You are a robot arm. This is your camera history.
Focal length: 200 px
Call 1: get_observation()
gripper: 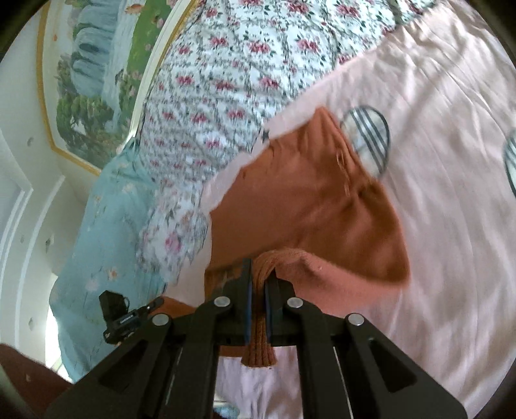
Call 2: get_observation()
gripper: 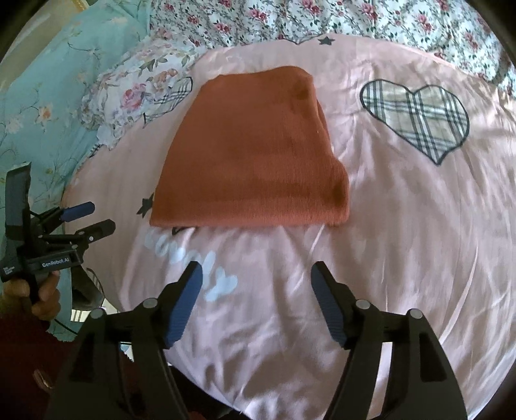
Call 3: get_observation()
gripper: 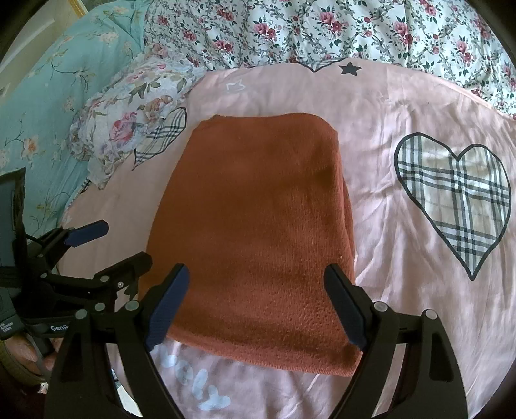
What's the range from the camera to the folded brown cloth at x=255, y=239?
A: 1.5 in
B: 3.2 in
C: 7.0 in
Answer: C
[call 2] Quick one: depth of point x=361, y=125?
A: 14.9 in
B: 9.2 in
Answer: B
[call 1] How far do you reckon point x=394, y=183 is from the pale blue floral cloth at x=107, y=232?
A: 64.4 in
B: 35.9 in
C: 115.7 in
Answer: B
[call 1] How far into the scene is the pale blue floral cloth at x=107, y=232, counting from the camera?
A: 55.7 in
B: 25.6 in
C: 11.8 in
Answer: B
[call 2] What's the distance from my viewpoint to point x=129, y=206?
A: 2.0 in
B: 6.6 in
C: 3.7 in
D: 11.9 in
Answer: D
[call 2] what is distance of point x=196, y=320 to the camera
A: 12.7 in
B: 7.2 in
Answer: B
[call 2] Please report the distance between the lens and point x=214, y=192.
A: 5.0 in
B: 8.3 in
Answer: B
